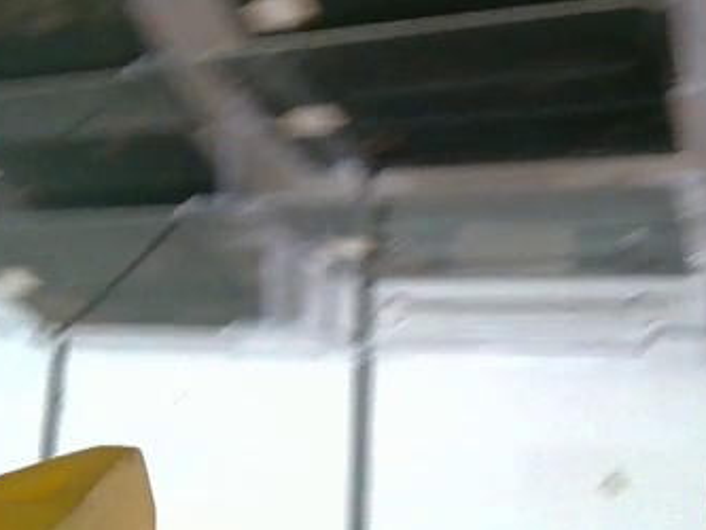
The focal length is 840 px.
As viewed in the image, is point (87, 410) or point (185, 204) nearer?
point (185, 204)

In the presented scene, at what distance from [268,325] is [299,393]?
0.064 ft

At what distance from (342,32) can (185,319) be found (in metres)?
0.105

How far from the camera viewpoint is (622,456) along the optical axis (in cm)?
19.1

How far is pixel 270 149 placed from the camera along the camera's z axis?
186 mm

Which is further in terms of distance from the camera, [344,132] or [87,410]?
[87,410]

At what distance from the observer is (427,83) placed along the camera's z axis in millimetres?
157

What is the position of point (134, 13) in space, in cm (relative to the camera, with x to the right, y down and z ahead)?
(-4.5, -5.2, 17.1)

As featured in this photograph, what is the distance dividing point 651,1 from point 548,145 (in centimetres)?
4.6

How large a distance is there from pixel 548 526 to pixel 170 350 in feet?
0.374

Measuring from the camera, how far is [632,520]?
0.617 feet

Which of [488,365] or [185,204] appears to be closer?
[185,204]

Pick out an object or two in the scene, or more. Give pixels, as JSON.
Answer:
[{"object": "clear rack", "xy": [539, 297]}]

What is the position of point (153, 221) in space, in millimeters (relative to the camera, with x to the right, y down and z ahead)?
(-44, -10, 191)

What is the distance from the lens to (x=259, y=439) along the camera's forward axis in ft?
0.752

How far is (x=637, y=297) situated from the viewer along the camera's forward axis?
0.634ft

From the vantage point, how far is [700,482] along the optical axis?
0.183m

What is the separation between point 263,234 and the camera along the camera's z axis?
189 mm
